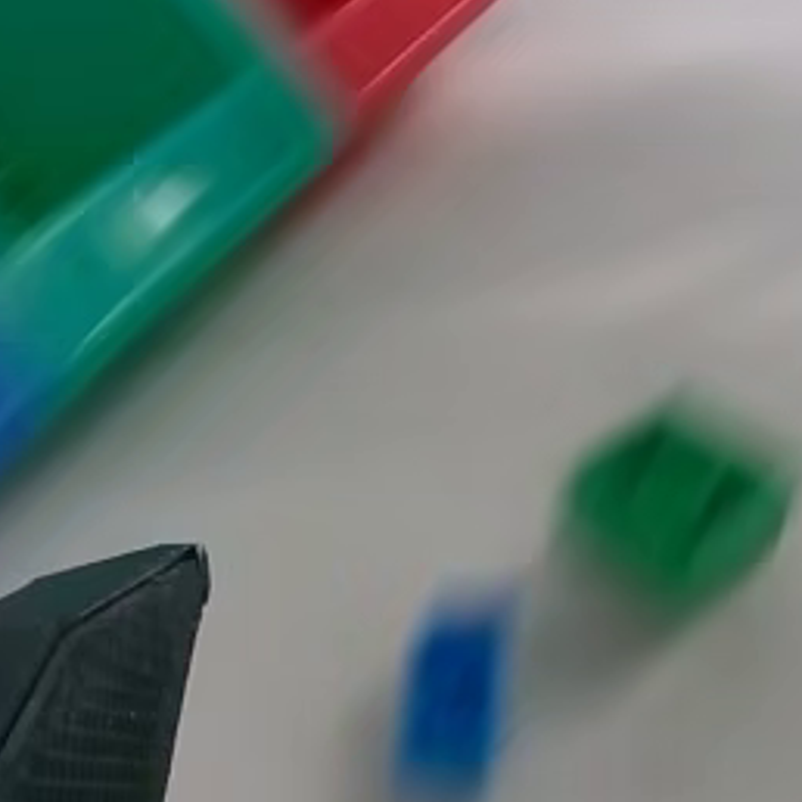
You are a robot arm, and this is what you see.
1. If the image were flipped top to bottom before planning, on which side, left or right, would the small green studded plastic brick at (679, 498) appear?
right
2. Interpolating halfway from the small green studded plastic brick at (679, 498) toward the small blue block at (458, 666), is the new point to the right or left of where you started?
left
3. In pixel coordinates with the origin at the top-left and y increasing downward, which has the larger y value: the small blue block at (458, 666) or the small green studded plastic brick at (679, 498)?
the small blue block
